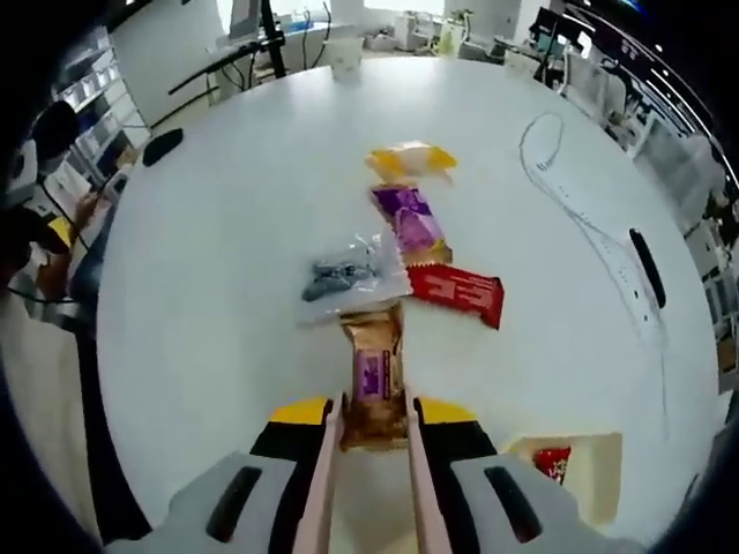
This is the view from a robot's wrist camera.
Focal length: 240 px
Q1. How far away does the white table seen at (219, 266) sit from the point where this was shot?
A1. 17.5cm.

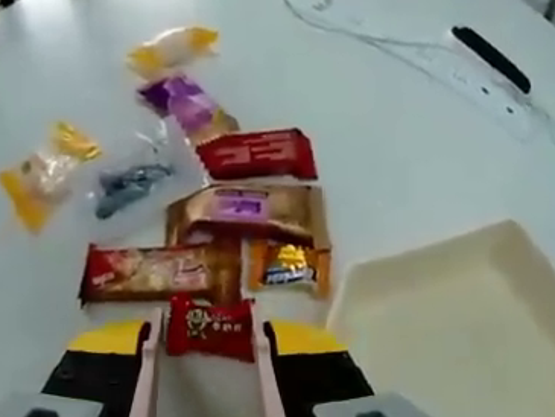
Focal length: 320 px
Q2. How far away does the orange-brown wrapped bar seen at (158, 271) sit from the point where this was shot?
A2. 14.8cm.

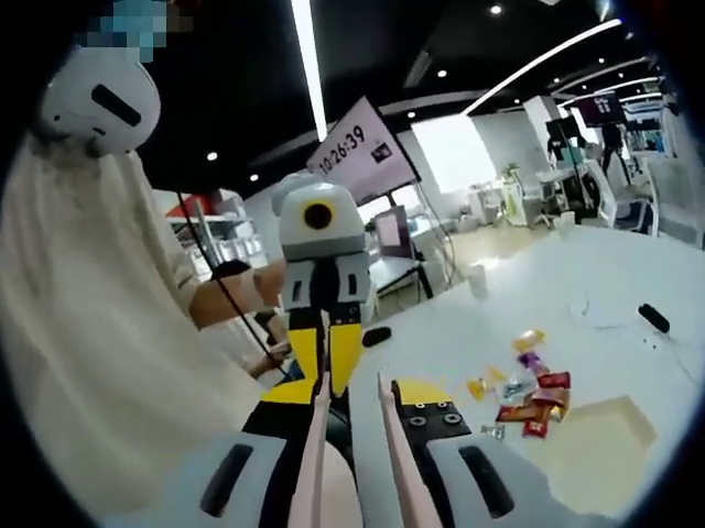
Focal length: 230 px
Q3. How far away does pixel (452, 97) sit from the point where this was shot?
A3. 333.3cm.

